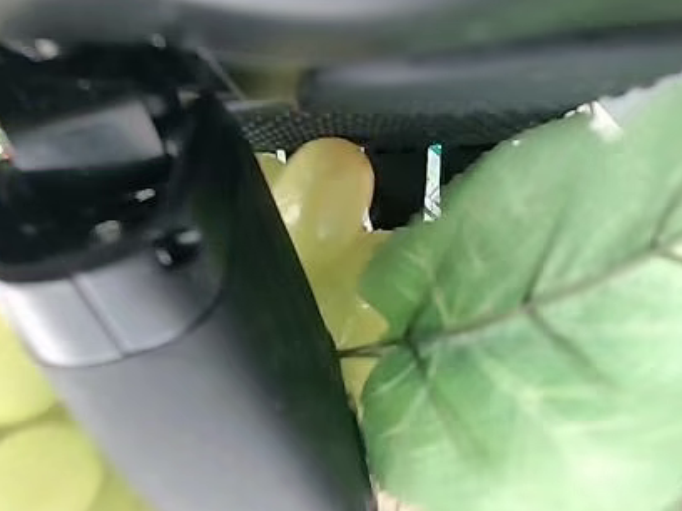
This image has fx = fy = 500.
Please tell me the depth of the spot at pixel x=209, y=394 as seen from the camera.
~6.5 cm
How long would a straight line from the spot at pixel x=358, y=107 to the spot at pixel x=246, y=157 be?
~1.6 cm
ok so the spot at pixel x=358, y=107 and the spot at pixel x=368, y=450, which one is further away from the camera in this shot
the spot at pixel x=368, y=450
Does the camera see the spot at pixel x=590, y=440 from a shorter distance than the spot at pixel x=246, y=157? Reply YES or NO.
NO
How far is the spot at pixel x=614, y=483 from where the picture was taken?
~9.8 cm
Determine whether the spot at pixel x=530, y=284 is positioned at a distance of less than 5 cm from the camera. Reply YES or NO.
NO
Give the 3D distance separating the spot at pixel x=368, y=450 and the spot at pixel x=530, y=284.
~4.9 cm
